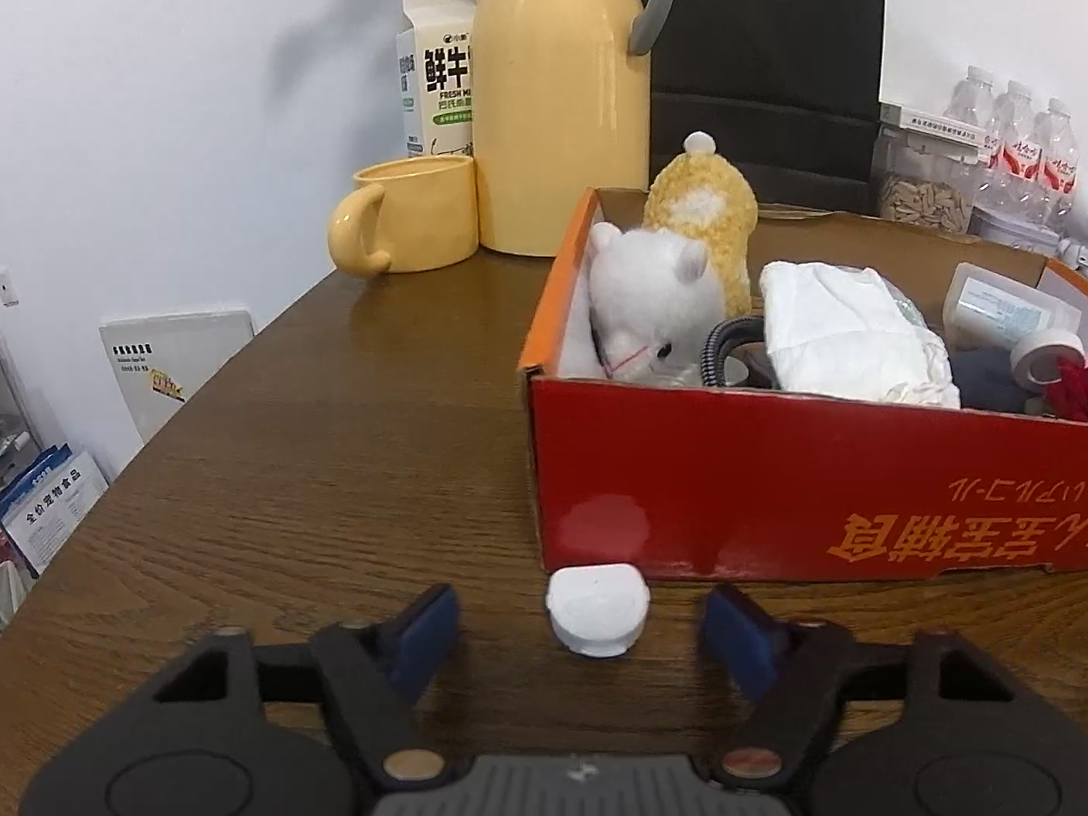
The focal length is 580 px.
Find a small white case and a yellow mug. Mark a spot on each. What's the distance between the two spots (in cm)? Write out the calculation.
Small white case: at (599, 609), depth ≈ 15.3 cm
Yellow mug: at (410, 214), depth ≈ 37.7 cm
Difference in the image plane ≈ 25.0 cm
Depth difference = 37.7 - 15.3 = 22.4 cm
Total distance = √(difference in the image plane² + depth difference²) = √(25.0² + 22.4²) = 33.6 cm
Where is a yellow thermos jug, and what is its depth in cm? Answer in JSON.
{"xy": [561, 93], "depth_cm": 34.3}
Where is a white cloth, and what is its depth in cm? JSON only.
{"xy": [844, 332], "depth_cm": 20.3}
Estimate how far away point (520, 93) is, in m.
0.346
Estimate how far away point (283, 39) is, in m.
0.518
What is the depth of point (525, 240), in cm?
41.0
